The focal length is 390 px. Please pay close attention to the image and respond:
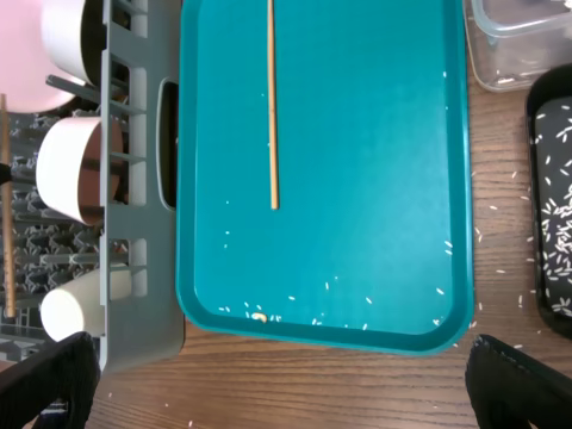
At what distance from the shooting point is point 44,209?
21.46 inches

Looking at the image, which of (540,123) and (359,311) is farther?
(359,311)

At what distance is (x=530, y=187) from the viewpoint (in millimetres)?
304

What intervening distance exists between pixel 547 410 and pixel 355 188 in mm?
302

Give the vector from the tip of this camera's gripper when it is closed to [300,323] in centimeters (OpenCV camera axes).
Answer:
(1.6, 7.3, 28.5)

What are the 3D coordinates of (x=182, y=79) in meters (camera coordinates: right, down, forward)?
(-0.121, -0.159, 0.452)

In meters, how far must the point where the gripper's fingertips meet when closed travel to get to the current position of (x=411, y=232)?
0.269

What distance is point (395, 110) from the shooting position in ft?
1.153

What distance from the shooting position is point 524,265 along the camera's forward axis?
11.91 inches

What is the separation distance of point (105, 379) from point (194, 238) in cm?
23.8

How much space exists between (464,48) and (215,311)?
0.349 m

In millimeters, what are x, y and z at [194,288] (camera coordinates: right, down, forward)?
(-104, 85, 440)

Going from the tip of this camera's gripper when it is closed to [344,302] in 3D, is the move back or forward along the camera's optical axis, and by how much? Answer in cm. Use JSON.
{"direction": "forward", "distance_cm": 26.7}

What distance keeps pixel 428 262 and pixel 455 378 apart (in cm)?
9.7

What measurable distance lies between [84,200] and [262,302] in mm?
203

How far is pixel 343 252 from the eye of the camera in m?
0.366

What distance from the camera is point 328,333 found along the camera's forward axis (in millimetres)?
363

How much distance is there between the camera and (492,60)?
11.77 inches

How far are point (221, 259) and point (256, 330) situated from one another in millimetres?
88

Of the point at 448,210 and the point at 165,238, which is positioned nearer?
the point at 448,210

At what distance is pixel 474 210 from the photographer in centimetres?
32.0

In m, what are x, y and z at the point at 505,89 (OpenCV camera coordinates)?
(0.178, -0.101, 0.314)

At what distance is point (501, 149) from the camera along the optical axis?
314 millimetres

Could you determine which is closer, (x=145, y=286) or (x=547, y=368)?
(x=547, y=368)

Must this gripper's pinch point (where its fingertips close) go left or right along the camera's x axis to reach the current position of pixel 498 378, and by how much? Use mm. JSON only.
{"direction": "right", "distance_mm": 47}

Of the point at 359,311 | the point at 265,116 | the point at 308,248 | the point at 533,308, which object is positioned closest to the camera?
the point at 533,308

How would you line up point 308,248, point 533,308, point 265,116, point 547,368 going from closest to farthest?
1. point 547,368
2. point 533,308
3. point 308,248
4. point 265,116
